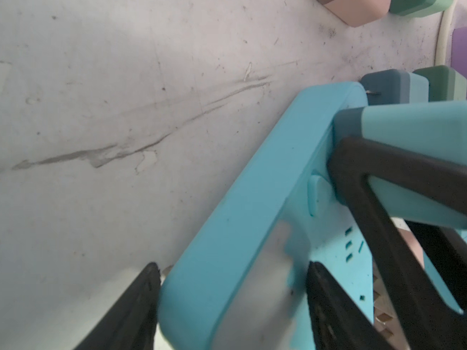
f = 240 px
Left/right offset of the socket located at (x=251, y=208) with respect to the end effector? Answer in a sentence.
To be in line with the socket located at (x=251, y=208), the fingertips should slide 6 millimeters to the right.

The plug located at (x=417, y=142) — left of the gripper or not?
no

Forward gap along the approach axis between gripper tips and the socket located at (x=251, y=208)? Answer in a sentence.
The approach-axis offset between the TCP and the socket located at (x=251, y=208) is 12 millimeters.

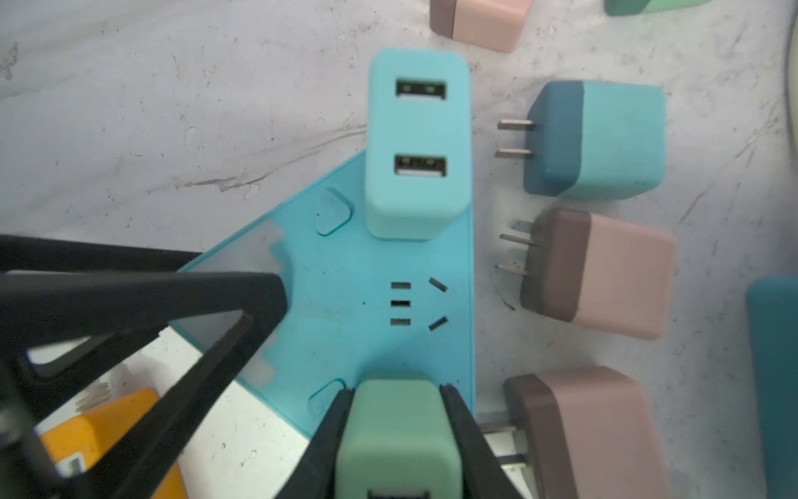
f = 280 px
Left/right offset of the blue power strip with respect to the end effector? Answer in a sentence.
To be in line with the blue power strip, the fingertips should slide 17 millimeters to the left.

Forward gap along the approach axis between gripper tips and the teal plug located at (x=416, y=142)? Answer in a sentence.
The approach-axis offset between the TCP and the teal plug located at (x=416, y=142) is 8 millimeters.

